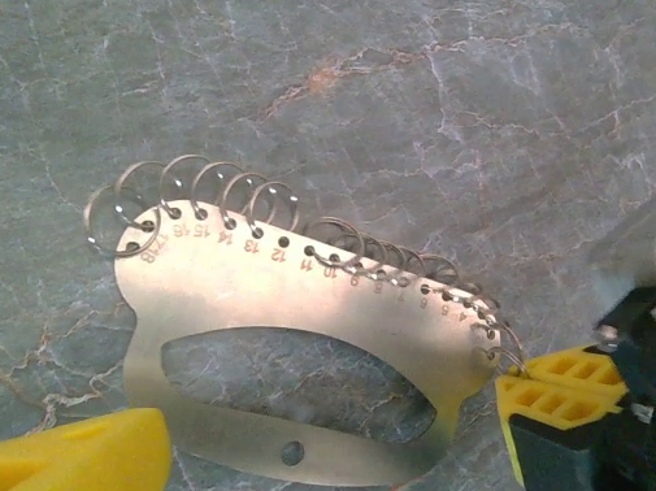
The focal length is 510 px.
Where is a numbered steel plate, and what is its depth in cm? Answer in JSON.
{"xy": [205, 277], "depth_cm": 17.8}
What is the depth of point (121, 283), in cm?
16.5
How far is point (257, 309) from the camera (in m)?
0.18
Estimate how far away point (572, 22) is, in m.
0.32
